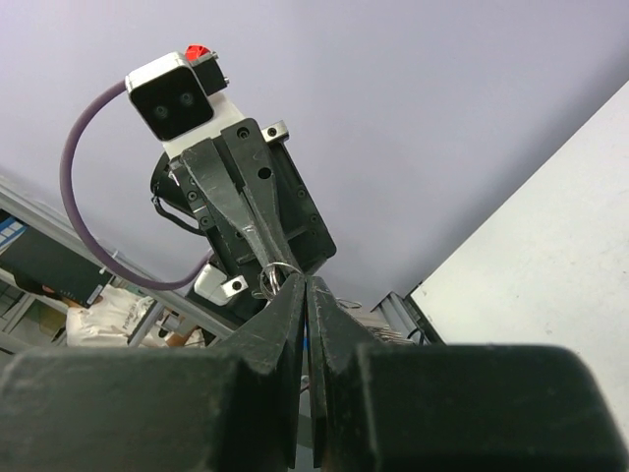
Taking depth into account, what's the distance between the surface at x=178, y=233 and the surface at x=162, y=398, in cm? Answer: 76.9 centimetres
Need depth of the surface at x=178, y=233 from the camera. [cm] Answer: 75.8 centimetres
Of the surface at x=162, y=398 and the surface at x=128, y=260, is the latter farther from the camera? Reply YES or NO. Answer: YES
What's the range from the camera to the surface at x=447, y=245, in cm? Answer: 88.5 centimetres
